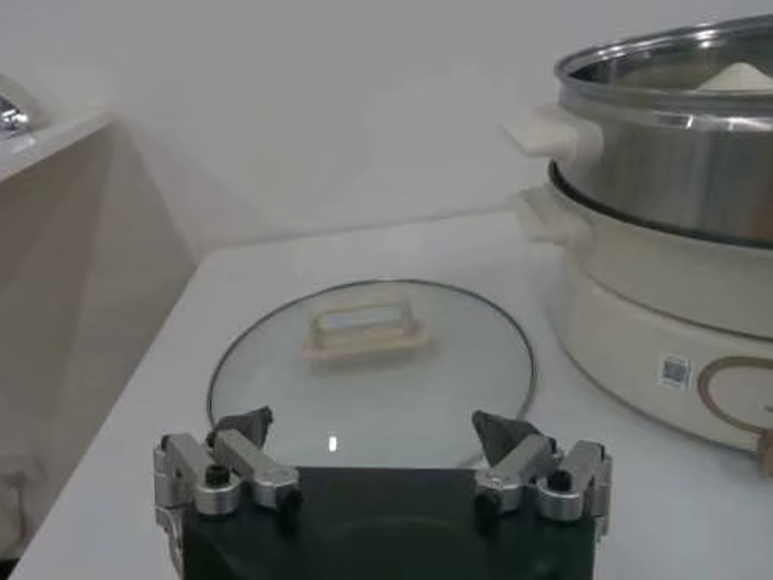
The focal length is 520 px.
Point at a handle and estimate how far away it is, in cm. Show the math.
Pixel: (549, 224)
Edge pixels: (530, 240), (562, 207)
Span in the image = √((562 - 530)² + (240 - 207)²) = 46 px
True span ≈ 3.3 cm
Distance from the camera = focal length · true span / span in the image = 520 · 3.3 / 46 = 37.3 cm
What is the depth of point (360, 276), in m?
0.606
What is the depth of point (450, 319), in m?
0.499
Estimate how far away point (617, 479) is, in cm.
32.3
